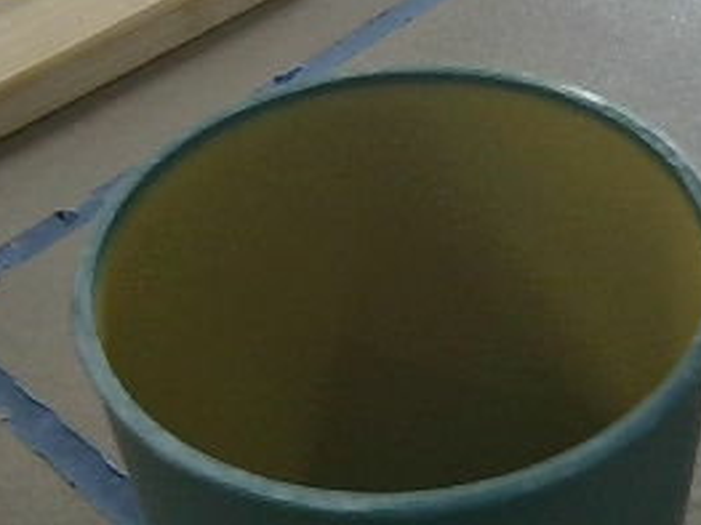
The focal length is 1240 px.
Depth comparison of the surface at 377,1 and the surface at 134,235: the farther is the surface at 377,1.
Depth comparison of the surface at 41,475 and the surface at 89,307: the farther is the surface at 41,475.
Depth comparison of the surface at 102,478 and the surface at 211,51: the farther is the surface at 211,51.
